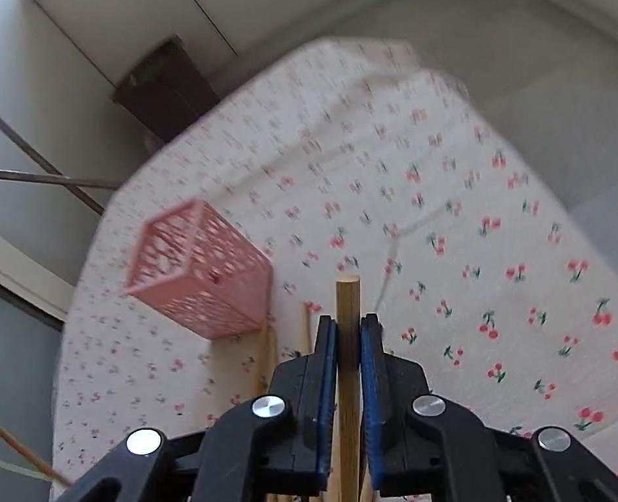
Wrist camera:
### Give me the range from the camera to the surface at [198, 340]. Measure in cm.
Relative to the camera, the surface at [198, 340] sits at a depth of 37.1 centimeters.

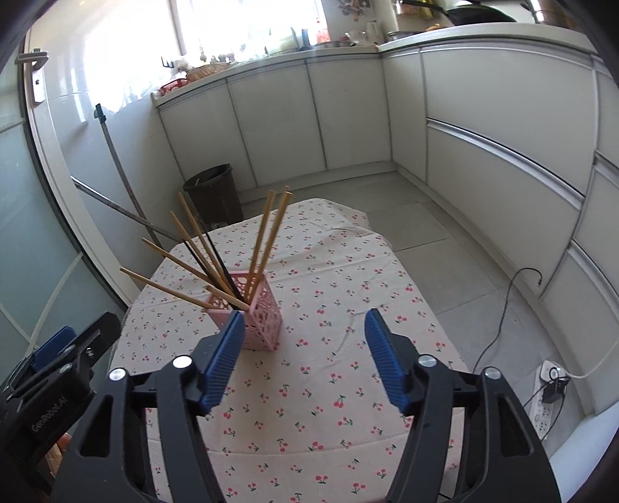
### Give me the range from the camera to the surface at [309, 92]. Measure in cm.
Relative to the camera, the surface at [309, 92] sits at a depth of 100.6 centimeters.

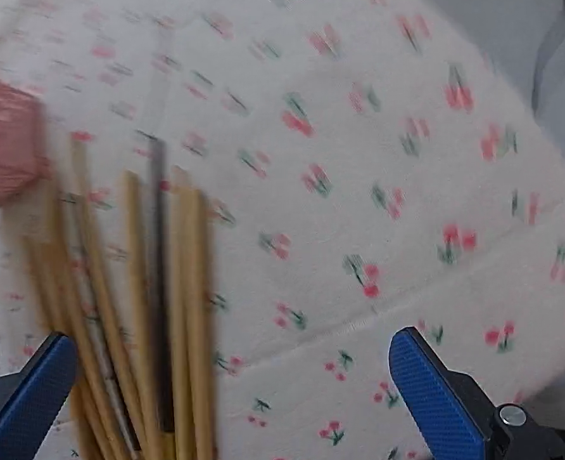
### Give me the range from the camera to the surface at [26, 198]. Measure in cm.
Relative to the camera, the surface at [26, 198] sits at a depth of 23.9 centimeters.

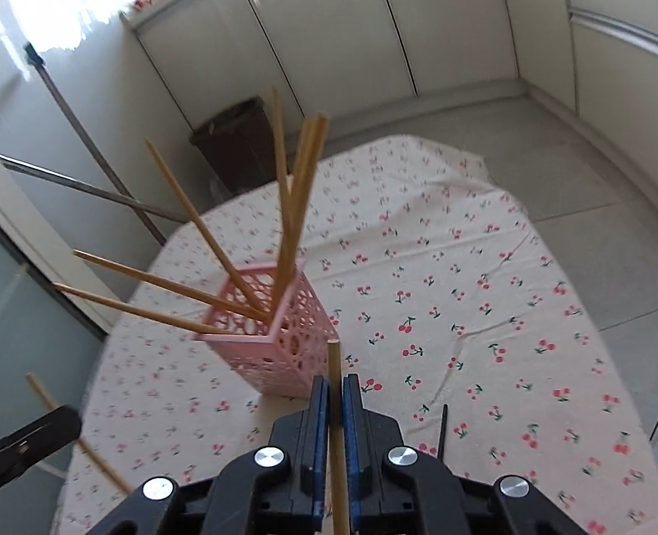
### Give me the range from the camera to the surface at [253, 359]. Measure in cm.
Relative to the camera, the surface at [253, 359] sits at a depth of 26.5 centimeters.

